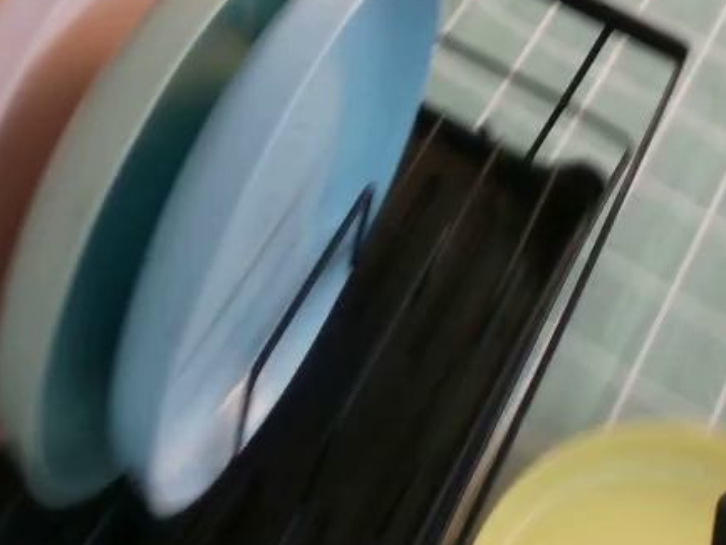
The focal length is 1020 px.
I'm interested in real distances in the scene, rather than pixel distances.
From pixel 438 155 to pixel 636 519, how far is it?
0.197m

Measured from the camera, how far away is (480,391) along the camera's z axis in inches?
17.17

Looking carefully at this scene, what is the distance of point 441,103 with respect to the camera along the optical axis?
20.98 inches

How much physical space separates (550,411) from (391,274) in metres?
0.095

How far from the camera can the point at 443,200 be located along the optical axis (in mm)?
489

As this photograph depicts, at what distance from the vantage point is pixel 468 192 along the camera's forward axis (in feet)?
1.610

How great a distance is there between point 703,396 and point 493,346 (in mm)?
101

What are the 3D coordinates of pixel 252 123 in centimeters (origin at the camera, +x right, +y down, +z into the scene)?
(-2.6, -3.6, 24.8)

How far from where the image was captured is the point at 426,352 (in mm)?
443

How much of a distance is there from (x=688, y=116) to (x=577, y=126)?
0.203ft

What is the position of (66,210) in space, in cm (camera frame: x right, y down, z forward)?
(-6.9, -1.4, 24.3)

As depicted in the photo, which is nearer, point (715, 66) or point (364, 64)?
point (364, 64)

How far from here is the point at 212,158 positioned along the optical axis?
9.76 inches

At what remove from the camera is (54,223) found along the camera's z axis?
24.4cm

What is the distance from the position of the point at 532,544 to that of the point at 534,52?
27.8cm

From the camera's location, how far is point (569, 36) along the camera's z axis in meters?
0.568

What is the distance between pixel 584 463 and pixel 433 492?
0.206 ft

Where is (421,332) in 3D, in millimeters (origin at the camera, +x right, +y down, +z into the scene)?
(26, 27, 449)

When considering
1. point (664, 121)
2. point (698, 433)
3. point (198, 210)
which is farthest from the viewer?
point (664, 121)

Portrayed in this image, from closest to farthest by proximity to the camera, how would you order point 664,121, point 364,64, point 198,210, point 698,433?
point 198,210 → point 364,64 → point 698,433 → point 664,121

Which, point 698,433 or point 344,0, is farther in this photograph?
point 698,433

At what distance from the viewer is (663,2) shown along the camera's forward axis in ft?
1.903

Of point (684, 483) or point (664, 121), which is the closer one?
point (684, 483)
